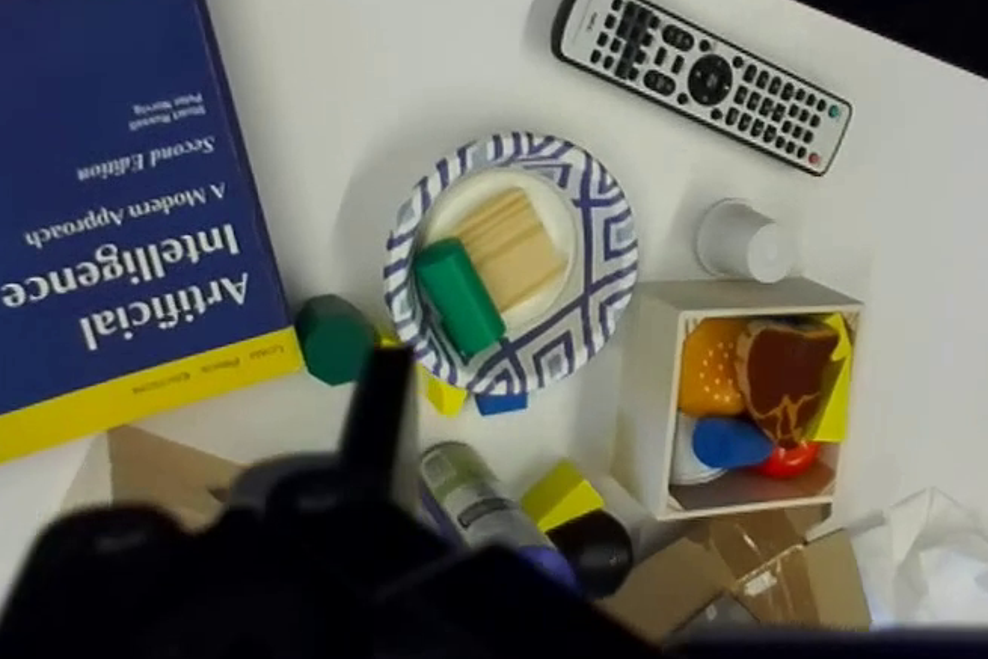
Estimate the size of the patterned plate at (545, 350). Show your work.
Actual span: about 15.2 cm
Opposite edges: (510, 133), (510, 392)
Apparent span = 392 - 133 = 259 px
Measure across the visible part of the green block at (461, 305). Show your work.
Actual span: about 6.6 cm
Opposite edges: (429, 246), (484, 347)
Apparent span = sqrt((484 - 429)^2 + (347 - 246)^2) = 115 px
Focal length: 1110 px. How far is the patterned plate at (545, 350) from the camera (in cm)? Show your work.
Depth = focal length * actual span / apparent span = 1110 * 15.2 / 259 = 65.1 cm
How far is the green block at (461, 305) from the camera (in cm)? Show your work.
Depth = focal length * actual span / apparent span = 1110 * 6.6 / 115 = 63.7 cm
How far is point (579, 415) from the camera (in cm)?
70.4
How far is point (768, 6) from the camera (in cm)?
68.1
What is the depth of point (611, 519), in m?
0.682
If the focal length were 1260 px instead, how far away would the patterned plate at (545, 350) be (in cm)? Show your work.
Depth = focal length * actual span / apparent span = 1260 * 15.2 / 259 = 73.9 cm
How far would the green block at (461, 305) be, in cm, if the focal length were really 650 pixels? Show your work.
Depth = focal length * actual span / apparent span = 650 * 6.6 / 115 = 37.3 cm
